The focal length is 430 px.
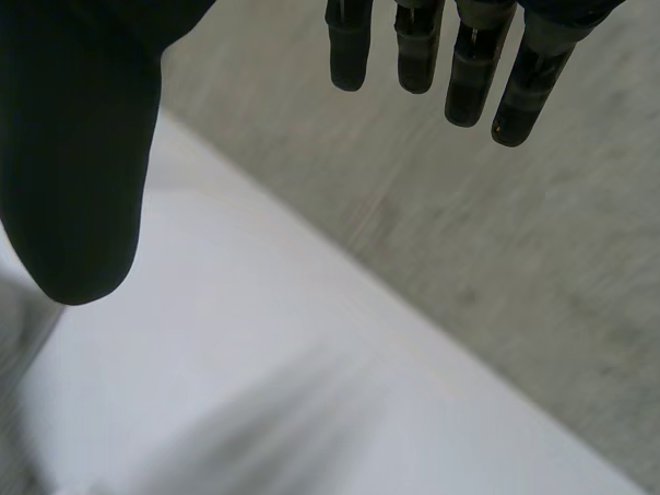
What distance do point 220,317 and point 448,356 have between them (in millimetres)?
333

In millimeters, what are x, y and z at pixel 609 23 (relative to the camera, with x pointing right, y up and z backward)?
(349, 280, -527)

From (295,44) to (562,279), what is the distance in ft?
1.864

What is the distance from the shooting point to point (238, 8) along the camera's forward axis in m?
0.783

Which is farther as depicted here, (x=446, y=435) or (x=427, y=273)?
(x=427, y=273)

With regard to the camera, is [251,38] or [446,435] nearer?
[446,435]

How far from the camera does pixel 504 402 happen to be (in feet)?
1.948

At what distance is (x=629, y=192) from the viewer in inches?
21.33

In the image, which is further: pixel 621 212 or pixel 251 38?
pixel 251 38

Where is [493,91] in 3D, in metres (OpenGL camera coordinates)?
(0.230, 0.220, -0.599)

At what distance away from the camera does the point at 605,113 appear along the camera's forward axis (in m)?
0.542

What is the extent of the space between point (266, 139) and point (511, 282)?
0.488 m

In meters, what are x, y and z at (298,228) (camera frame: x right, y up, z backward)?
(-0.052, 0.032, -0.729)

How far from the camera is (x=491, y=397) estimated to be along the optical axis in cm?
58.8

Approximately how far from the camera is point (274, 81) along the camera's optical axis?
76.7cm

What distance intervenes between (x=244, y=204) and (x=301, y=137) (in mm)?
162

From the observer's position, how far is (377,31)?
0.666 meters

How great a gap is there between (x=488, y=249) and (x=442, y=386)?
0.697 ft

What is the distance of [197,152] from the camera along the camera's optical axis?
0.787 metres

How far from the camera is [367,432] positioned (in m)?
0.449

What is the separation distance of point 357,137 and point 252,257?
0.900ft
